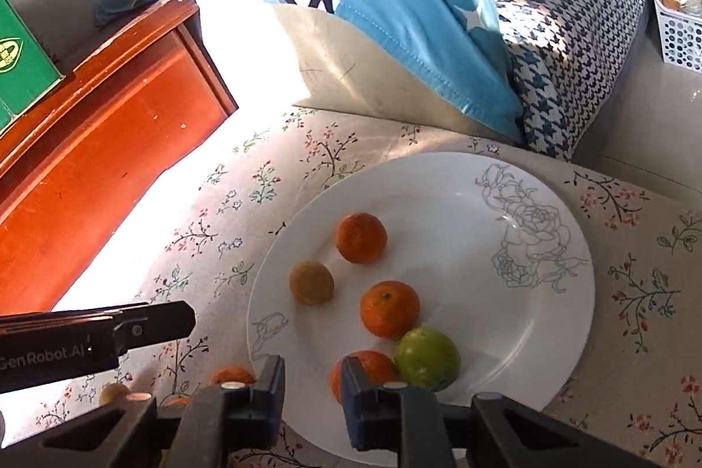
Taking the plate located at (495, 258) as the reference point, is the dull yellow-green fruit located at (312, 281) to the right or to the left in the picture?
Answer: Left
Is the dull yellow-green fruit located at (312, 281) over 4 cm across?
Answer: No
On screen, is the plate located at (495, 258) positioned down or up compared with the green fruit located at (428, 360)?
Answer: Up
Toward which side of the frame must the dull yellow-green fruit located at (312, 281) be moved to get to the green fruit located at (428, 360)? Say left or right.
Answer: Right
Should the dull yellow-green fruit located at (312, 281) go down or up in the frame in order to reach the green fruit located at (428, 360)?
Answer: Down
